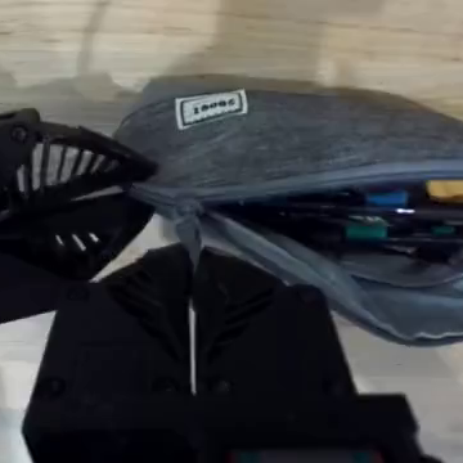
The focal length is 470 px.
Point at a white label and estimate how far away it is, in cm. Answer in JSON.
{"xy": [202, 108], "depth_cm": 24.2}
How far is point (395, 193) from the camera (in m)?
0.26
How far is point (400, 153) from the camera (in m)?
0.21
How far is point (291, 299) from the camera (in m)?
0.14
